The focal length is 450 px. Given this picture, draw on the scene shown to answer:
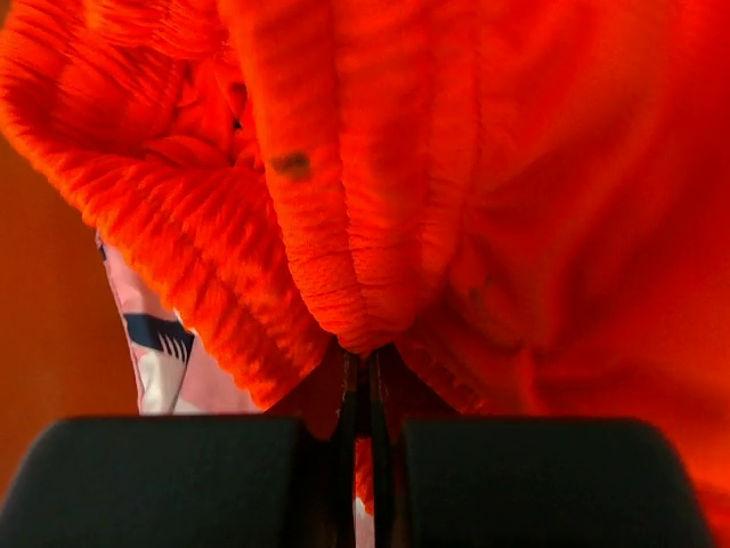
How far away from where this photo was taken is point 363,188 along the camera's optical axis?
0.331 feet

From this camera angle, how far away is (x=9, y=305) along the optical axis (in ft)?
0.635

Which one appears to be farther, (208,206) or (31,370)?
(31,370)

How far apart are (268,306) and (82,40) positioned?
0.329 ft

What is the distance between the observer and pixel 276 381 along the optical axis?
132 millimetres

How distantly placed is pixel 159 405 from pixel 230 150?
0.327 ft

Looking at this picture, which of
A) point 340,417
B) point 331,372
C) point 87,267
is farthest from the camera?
point 87,267

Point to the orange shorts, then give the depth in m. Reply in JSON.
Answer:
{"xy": [376, 206], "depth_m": 0.103}

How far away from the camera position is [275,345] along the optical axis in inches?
5.23

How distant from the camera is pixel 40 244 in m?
0.193

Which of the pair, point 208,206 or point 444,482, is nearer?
point 444,482

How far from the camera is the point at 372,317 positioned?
0.118 metres

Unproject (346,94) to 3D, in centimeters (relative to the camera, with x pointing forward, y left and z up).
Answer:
(9.1, 0.5, 3.8)

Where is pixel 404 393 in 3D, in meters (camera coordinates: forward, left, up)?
(0.090, -0.007, -0.023)

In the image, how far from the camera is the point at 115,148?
0.147m

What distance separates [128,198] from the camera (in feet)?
0.420

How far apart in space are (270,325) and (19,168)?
14.9 centimetres

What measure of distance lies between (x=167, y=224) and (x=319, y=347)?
57 mm
